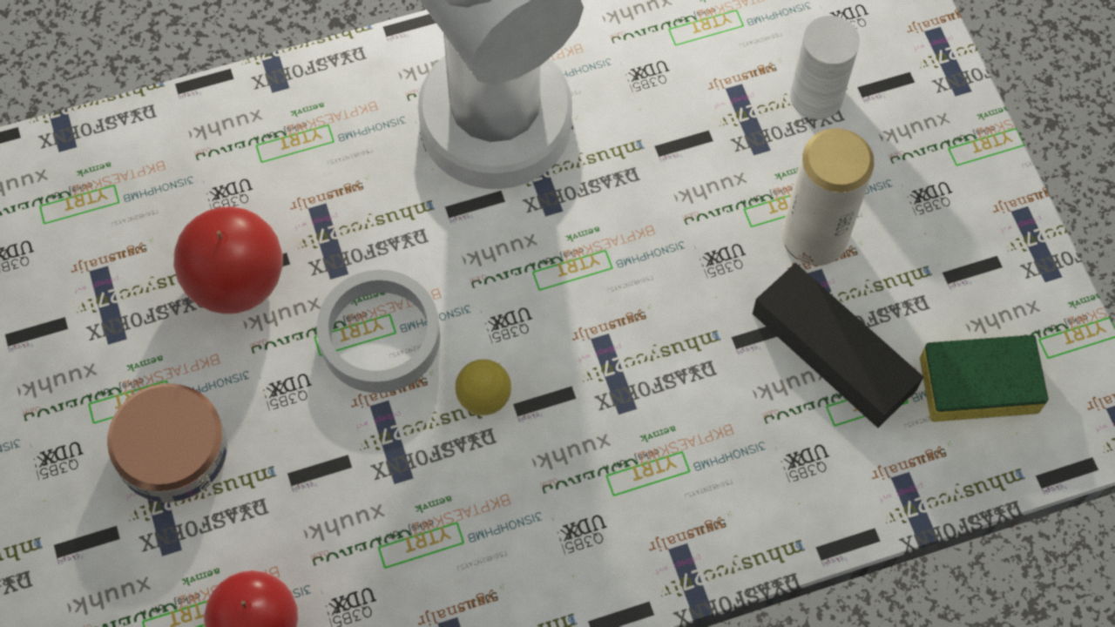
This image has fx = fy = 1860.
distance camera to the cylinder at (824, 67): 1.46 metres
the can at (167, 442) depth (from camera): 1.37 metres
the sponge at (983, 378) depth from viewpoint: 1.41 metres
